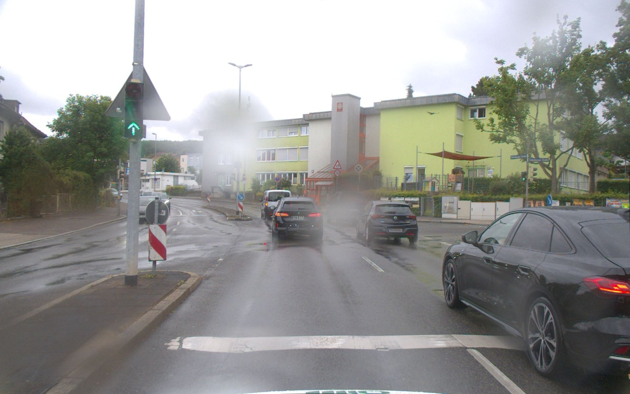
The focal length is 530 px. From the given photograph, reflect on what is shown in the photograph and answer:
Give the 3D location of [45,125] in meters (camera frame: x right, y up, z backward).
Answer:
(-20.04, 4.77, -38.63)

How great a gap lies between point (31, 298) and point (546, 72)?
33.9 meters

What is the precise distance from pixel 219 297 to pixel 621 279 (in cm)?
566

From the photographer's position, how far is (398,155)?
57.4 metres

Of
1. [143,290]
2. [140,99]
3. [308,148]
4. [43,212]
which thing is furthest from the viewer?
[308,148]

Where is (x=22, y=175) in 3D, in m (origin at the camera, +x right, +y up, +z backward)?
(-15.81, 0.93, -28.14)

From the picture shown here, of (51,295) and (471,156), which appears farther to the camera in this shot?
(471,156)

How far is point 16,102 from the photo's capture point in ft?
142

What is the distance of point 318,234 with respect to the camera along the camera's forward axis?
61.5ft

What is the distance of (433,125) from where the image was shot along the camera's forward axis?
55.1m

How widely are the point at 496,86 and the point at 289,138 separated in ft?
137

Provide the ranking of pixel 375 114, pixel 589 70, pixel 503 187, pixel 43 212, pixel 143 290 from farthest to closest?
pixel 375 114 > pixel 503 187 > pixel 589 70 > pixel 43 212 > pixel 143 290

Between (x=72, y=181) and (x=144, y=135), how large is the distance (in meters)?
29.6

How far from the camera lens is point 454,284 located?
7.42 metres

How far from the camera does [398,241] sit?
17.7 meters

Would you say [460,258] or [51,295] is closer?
[460,258]

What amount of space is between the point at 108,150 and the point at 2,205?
12.1 metres

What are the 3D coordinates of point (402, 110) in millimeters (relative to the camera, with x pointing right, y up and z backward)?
(8902, 8622, -57287)

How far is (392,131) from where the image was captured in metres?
58.0

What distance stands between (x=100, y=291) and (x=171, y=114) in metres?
2.88

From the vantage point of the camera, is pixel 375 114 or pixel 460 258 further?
pixel 375 114

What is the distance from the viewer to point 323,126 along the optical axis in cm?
6690

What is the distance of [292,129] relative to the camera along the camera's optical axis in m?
73.2
